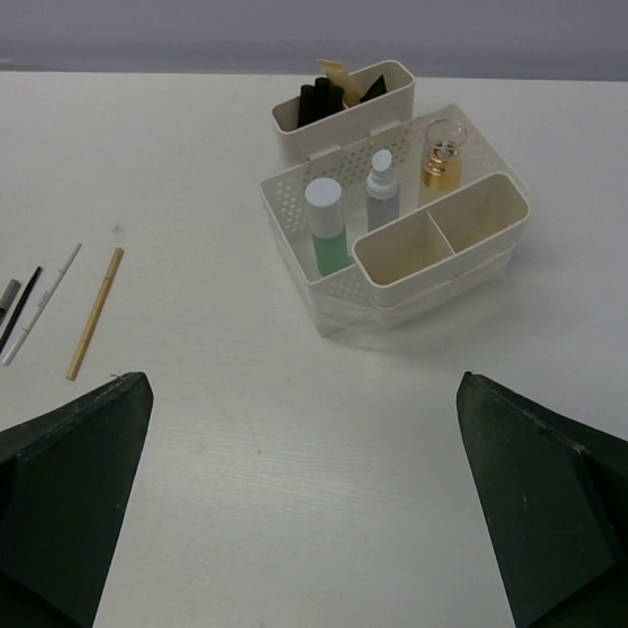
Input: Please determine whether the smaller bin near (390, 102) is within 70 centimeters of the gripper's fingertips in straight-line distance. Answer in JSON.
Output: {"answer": true}
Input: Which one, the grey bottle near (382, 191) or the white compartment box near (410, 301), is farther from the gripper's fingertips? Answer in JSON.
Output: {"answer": "grey bottle"}
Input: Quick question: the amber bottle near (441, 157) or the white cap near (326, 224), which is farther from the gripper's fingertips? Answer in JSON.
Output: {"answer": "amber bottle"}
